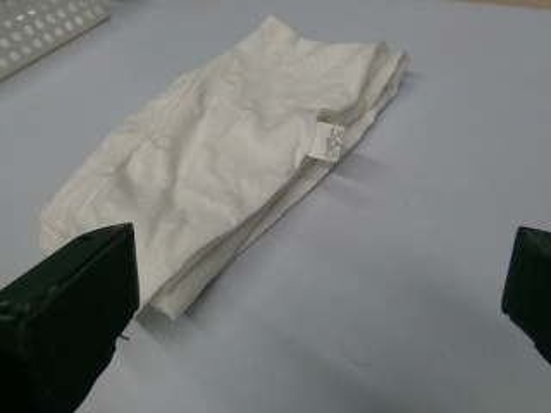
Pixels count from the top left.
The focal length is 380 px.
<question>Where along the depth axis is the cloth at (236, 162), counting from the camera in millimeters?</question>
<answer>approx. 229 millimeters</answer>
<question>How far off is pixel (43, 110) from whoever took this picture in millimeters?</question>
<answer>approx. 352 millimeters</answer>
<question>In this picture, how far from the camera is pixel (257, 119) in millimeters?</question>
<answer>approx. 250 millimeters</answer>
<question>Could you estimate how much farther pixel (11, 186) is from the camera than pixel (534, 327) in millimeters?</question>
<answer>approx. 211 millimeters</answer>
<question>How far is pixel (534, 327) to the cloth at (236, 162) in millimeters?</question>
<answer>approx. 178 millimeters</answer>
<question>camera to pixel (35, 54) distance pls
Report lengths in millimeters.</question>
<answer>approx. 421 millimeters</answer>
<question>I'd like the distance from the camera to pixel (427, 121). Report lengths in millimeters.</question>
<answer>approx. 242 millimeters</answer>
